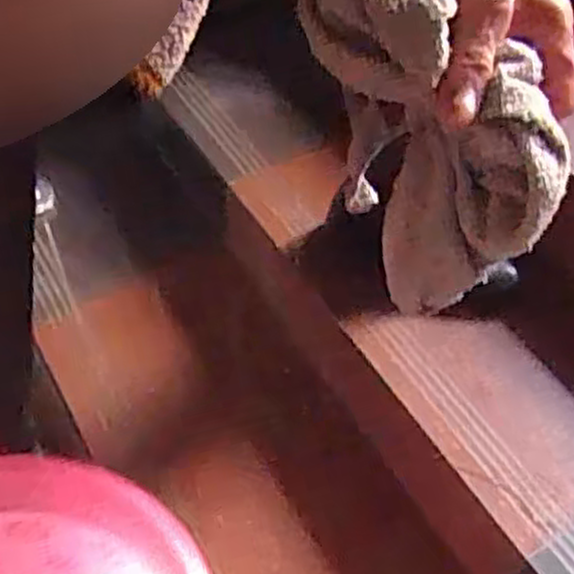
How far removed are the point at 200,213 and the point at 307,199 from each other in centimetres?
16.3

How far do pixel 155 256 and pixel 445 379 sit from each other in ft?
1.48

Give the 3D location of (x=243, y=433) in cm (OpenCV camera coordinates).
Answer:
(-5.3, 18.1, 100.8)

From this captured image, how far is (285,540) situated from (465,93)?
0.68m

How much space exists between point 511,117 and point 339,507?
698 mm

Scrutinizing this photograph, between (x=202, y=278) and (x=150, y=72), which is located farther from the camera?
(x=202, y=278)

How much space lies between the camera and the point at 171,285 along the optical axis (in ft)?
3.63

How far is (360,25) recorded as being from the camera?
0.39 m

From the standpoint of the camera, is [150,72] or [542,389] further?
[542,389]

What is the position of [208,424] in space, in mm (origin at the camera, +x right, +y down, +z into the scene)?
(-97, 171, 1016)

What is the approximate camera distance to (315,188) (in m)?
1.08

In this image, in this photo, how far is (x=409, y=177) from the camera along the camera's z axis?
447 mm

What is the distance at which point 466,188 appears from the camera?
1.367ft

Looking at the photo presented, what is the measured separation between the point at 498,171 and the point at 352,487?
664 millimetres

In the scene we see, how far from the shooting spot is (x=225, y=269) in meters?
1.10

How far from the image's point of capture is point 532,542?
2.529 feet

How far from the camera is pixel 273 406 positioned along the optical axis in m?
1.03

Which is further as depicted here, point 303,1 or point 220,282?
point 220,282

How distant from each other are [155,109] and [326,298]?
1.282ft

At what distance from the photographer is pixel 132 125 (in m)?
1.18

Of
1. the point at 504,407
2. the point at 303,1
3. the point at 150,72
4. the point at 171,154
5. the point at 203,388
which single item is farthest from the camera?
the point at 171,154

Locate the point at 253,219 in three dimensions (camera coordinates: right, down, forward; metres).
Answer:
(-0.045, -0.093, 1.105)

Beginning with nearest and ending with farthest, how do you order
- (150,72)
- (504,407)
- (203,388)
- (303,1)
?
(303,1), (150,72), (504,407), (203,388)
